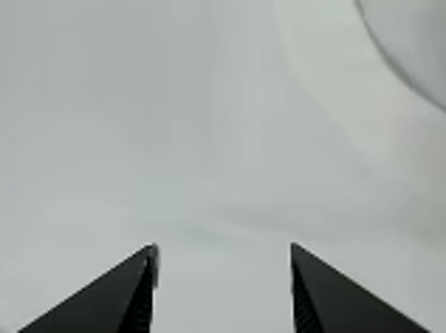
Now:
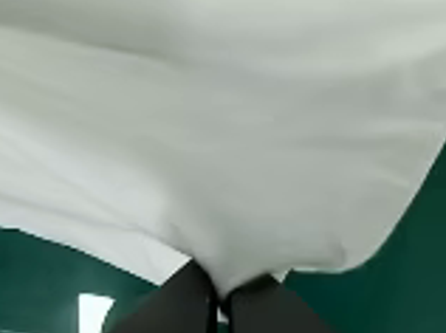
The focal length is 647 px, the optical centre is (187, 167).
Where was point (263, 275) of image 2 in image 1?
on the gripper
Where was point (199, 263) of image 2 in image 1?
on the gripper
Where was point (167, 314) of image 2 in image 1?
on the gripper
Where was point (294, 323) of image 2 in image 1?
on the gripper
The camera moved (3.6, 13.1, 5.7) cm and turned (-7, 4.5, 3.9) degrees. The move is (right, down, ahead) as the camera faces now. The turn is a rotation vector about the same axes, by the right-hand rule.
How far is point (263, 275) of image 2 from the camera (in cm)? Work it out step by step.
In image 1: it moves with the camera, so can't triangulate
Depth: about 14.5 cm
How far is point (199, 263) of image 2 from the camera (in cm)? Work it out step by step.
In image 1: it moves with the camera, so can't triangulate
Depth: about 15.2 cm
